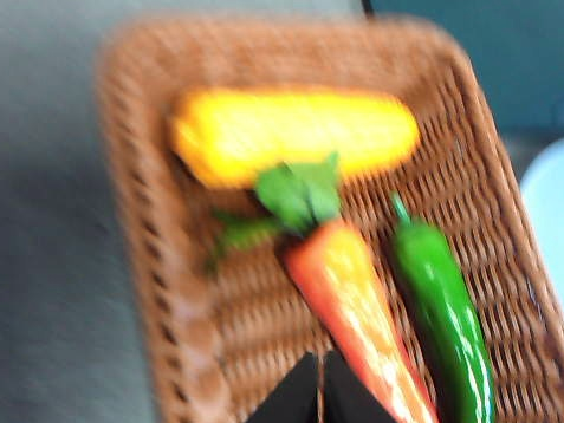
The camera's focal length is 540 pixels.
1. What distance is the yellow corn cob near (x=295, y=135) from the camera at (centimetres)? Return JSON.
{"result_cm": 25.1}
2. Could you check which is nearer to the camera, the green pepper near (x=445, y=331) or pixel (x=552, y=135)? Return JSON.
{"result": "green pepper near (x=445, y=331)"}
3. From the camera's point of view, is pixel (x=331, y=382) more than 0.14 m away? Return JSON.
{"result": false}
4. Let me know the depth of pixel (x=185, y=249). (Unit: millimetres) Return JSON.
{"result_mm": 239}
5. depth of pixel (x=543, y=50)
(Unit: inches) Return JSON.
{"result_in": 16.6}
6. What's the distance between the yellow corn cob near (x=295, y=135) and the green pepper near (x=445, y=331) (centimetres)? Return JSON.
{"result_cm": 12.6}
